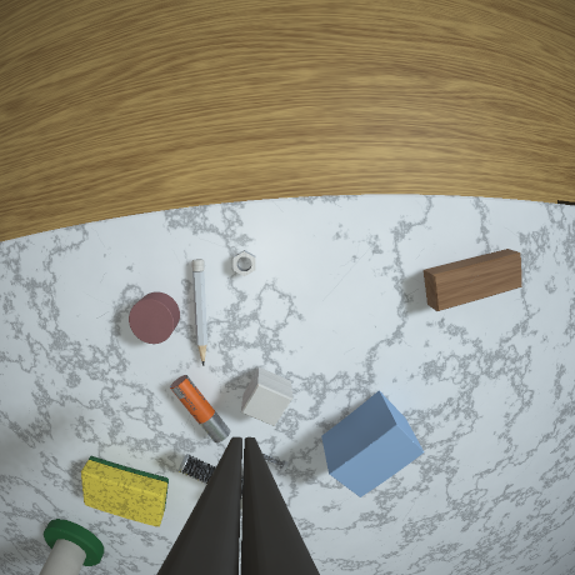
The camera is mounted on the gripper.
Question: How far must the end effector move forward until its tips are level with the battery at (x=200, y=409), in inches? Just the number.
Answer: 5.0

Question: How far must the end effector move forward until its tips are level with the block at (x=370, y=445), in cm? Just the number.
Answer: 8.8

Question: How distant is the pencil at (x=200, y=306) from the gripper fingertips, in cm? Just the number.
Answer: 14.2

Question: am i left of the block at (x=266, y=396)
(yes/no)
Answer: Yes.

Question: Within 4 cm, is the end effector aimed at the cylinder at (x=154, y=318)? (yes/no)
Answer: No.

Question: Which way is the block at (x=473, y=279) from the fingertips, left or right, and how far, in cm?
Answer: right by 17.4

